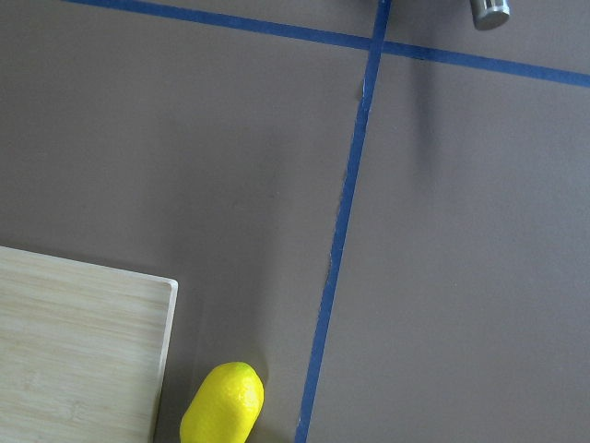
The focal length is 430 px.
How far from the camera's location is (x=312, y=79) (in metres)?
0.363

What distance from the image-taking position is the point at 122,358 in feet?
1.207

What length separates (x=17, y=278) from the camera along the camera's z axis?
1.212 ft

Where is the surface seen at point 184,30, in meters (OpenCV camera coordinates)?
(-0.096, -0.163, 0.368)

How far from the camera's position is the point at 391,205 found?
0.362m

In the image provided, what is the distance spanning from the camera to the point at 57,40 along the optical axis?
0.374m

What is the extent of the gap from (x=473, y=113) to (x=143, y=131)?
0.926 feet

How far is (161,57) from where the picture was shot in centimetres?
37.0

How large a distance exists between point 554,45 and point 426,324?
0.839ft

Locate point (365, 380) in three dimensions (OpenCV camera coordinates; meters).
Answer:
(0.059, 0.138, 0.366)

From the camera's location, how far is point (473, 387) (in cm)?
36.1

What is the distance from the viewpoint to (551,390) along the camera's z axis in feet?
1.175

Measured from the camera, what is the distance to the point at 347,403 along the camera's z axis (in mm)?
367

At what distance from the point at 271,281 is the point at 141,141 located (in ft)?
0.545

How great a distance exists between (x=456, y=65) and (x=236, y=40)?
0.188m

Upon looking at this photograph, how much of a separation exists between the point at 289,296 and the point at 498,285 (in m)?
0.177

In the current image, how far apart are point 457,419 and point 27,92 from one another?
47.1cm

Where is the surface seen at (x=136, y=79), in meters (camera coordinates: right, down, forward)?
(-0.139, -0.122, 0.371)
